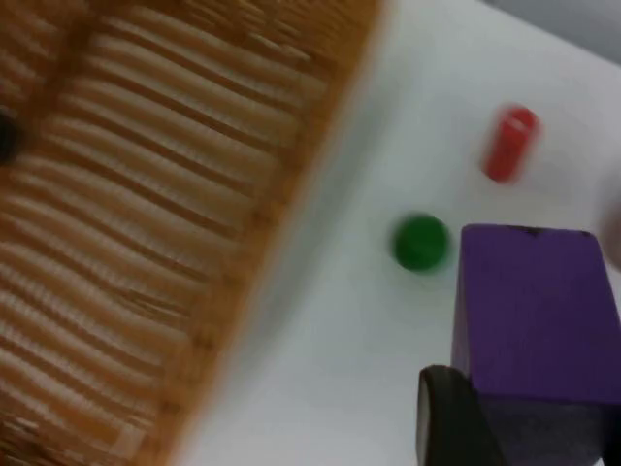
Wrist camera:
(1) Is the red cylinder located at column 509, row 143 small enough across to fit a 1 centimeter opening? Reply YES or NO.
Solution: NO
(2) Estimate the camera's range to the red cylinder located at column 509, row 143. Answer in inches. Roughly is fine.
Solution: 17 inches
